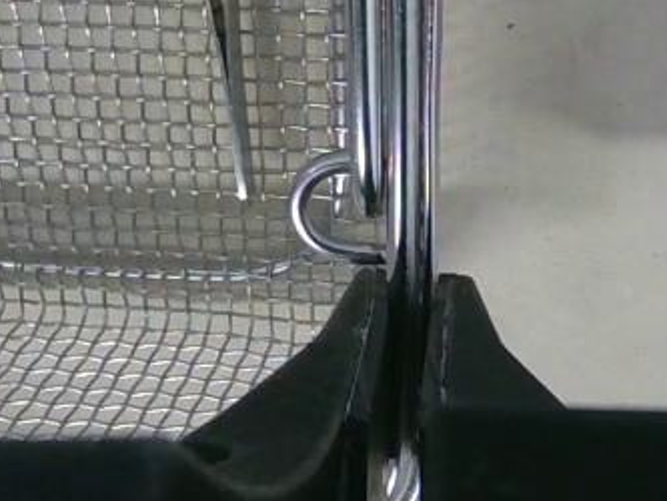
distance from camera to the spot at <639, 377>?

203 millimetres

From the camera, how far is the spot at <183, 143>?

198 millimetres

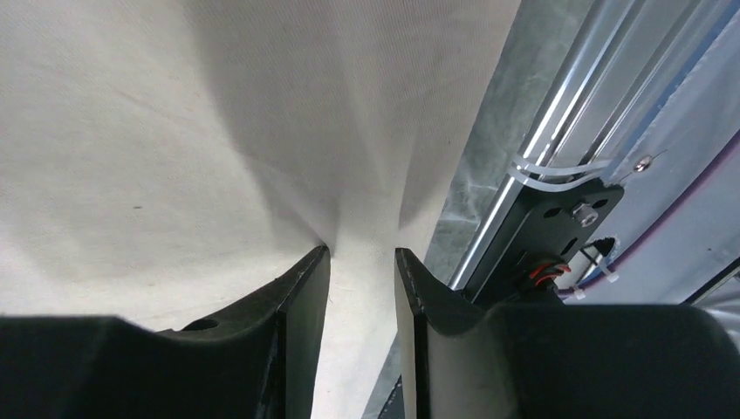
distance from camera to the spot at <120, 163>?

96 millimetres

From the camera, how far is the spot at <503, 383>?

34 millimetres

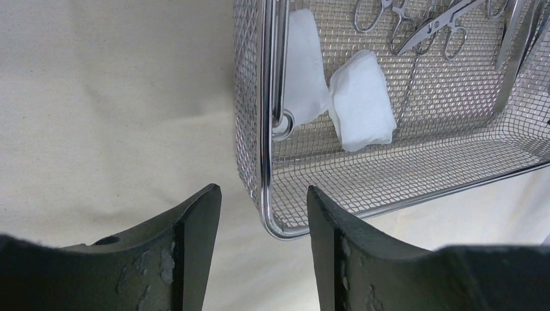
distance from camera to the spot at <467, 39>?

253 millimetres

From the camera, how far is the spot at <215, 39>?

168 millimetres

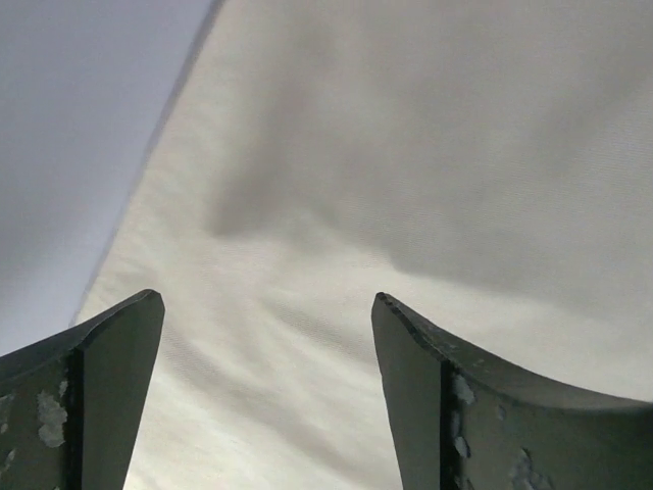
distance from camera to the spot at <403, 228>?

163 millimetres

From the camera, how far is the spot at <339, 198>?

163 millimetres

